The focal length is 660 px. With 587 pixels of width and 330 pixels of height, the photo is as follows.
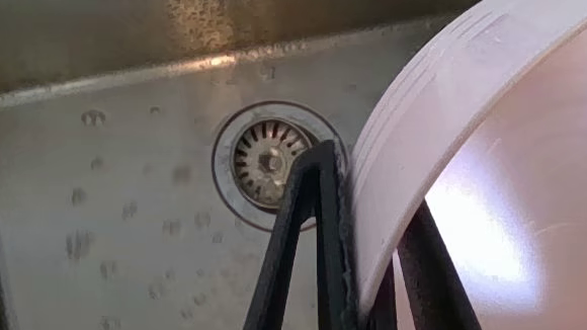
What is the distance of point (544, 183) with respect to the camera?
0.604 feet

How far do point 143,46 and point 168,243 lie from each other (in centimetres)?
16.0

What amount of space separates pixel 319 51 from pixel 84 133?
0.219 metres

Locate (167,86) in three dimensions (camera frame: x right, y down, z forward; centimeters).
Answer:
(-10.8, -6.7, 56.3)

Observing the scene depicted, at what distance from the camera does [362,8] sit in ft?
1.885

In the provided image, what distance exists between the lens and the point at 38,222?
20.03 inches

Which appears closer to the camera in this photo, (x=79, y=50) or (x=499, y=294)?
(x=499, y=294)

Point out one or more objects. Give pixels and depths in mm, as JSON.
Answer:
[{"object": "drain strainer", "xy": [267, 161], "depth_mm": 561}]

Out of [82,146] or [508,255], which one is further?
[82,146]

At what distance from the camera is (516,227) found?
18.7 centimetres

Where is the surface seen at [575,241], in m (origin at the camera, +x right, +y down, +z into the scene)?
(0.082, 0.022, 0.191)

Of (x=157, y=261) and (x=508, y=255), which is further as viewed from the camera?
(x=157, y=261)

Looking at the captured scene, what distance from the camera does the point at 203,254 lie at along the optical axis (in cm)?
52.5

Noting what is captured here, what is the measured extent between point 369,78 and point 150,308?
280 mm

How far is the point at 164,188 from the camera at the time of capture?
1.764ft

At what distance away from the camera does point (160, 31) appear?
0.518 metres

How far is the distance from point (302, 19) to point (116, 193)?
21.3 cm

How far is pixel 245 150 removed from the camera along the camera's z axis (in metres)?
0.560
